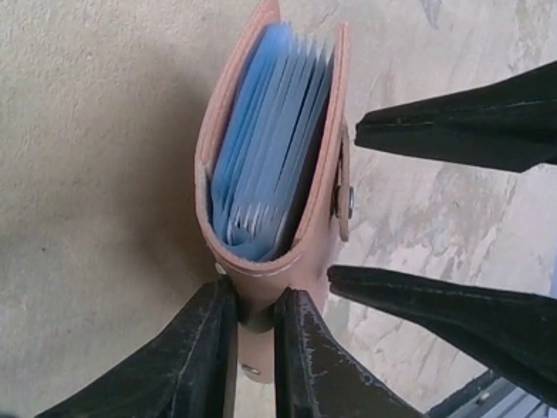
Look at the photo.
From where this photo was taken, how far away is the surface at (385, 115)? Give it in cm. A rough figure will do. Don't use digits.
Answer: Seventeen centimetres
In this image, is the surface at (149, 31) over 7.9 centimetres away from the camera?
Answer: Yep
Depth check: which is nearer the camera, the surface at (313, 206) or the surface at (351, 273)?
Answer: The surface at (313, 206)
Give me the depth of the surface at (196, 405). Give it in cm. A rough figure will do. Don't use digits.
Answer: Eight centimetres
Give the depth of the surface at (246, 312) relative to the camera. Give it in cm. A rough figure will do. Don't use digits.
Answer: Fifteen centimetres
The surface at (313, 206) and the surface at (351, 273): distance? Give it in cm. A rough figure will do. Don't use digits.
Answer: Four centimetres
